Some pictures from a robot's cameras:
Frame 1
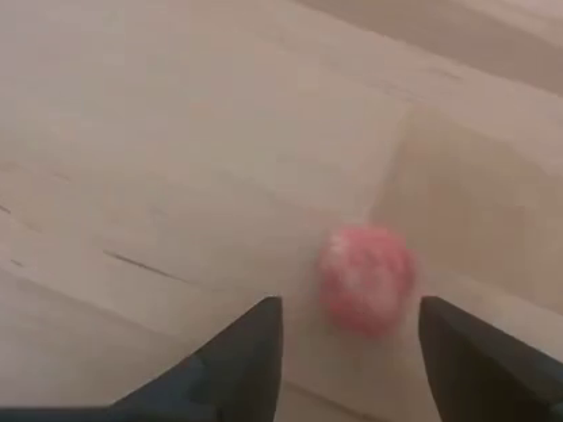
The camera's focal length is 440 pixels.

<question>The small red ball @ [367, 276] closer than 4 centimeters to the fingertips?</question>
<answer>yep</answer>
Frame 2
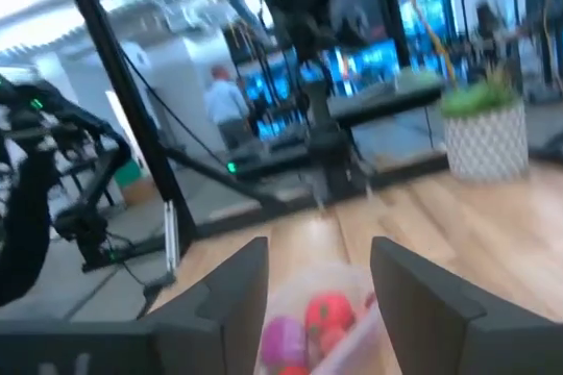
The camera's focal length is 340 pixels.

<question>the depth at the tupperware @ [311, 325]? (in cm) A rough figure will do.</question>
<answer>33 centimeters</answer>
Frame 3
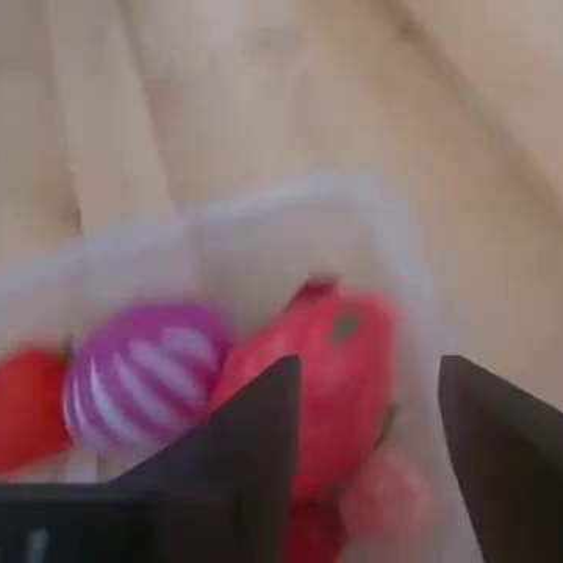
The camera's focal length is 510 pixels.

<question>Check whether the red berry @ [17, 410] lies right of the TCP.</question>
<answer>nope</answer>
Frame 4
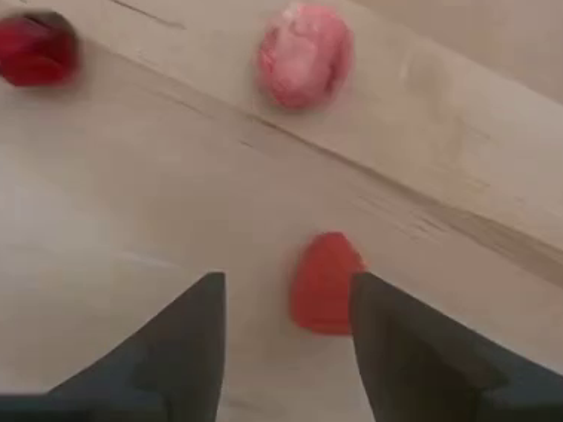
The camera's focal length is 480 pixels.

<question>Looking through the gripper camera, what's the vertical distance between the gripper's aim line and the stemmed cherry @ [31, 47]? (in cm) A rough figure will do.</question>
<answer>up: 5 centimeters</answer>
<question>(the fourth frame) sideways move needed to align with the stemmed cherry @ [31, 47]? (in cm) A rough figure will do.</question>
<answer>left: 7 centimeters</answer>
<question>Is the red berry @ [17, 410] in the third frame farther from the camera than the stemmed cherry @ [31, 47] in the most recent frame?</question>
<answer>yep</answer>
